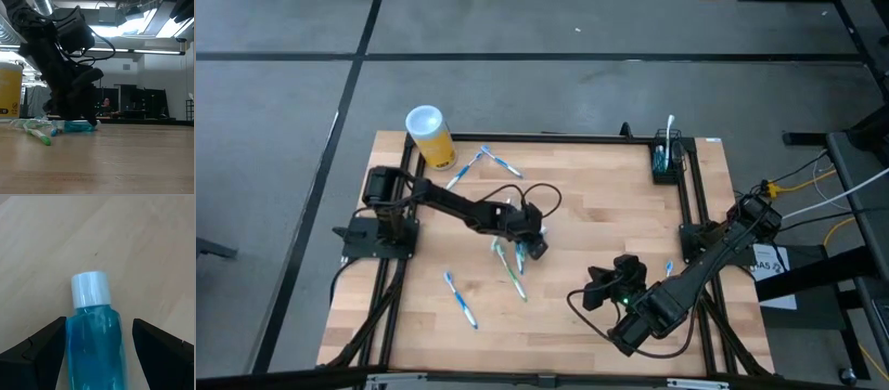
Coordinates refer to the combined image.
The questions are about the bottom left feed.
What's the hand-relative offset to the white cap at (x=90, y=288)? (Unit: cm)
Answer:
Left by 0.6 cm, up by 2.5 cm, back by 0.3 cm
